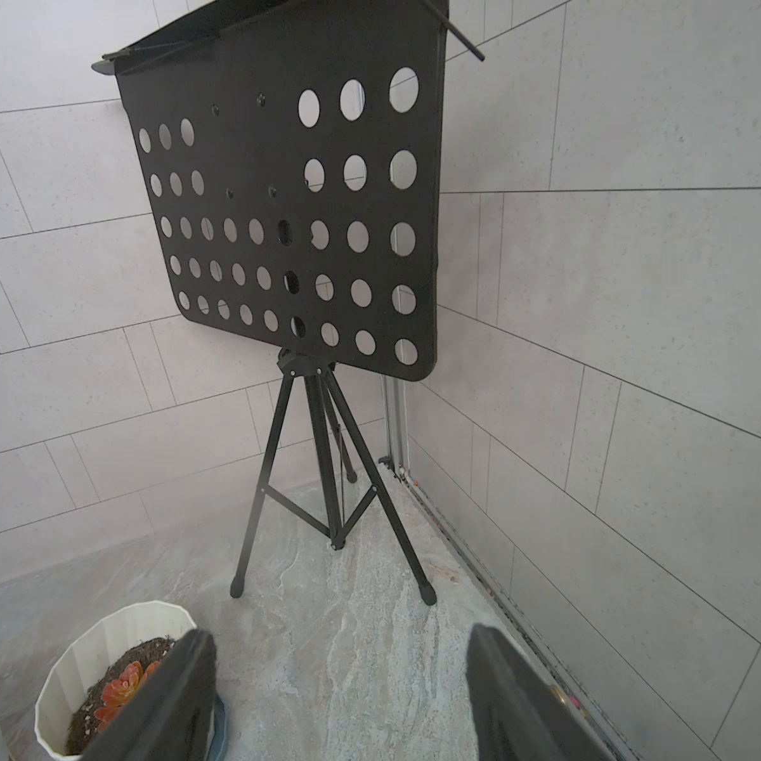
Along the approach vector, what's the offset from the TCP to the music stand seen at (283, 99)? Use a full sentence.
Ignoring sideways offset, the music stand seen at (283, 99) is ahead of the fingertips along the gripper's axis by 34.9 cm.

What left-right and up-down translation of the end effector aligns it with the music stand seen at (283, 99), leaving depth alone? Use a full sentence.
To face the music stand seen at (283, 99) head-on, the hand should translate 4.9 cm left and 13.9 cm up.

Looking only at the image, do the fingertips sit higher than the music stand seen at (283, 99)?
No.

